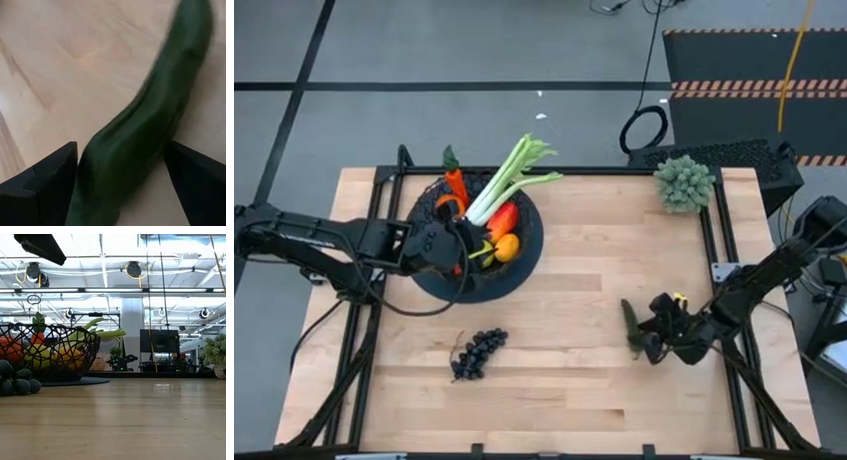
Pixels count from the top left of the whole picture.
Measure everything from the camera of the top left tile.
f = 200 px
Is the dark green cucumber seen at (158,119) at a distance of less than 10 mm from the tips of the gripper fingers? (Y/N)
N
